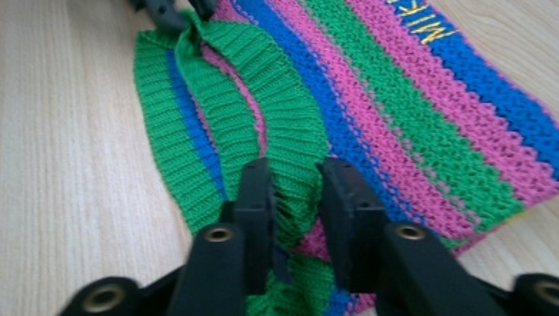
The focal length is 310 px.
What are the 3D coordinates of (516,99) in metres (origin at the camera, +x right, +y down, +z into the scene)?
(0.087, -0.022, 0.116)

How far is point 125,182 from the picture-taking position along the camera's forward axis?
0.128 metres

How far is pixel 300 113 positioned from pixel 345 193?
49 mm

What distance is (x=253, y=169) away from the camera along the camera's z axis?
91 mm

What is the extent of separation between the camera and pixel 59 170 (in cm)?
13.0

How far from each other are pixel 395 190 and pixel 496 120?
0.048 metres

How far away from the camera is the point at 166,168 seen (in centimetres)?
11.8

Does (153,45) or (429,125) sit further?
(153,45)

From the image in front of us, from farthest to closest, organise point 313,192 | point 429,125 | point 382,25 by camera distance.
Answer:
point 382,25 → point 429,125 → point 313,192

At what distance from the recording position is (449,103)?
0.123 metres

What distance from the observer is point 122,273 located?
4.34 inches

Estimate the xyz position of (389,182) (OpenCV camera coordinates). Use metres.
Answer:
(0.036, 0.008, 0.103)

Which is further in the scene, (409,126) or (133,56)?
(133,56)

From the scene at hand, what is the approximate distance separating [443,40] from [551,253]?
0.319ft

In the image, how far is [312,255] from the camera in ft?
0.299

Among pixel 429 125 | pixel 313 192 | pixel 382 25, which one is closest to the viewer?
pixel 313 192

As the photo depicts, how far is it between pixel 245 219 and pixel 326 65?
95mm

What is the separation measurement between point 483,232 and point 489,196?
1.1 cm

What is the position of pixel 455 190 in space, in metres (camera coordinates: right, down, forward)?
(0.056, 0.011, 0.100)

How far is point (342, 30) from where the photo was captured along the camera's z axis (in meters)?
0.159

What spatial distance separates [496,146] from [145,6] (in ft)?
0.522

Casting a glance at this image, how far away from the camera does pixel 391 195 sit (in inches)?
3.94

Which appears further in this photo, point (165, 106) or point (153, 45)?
point (153, 45)
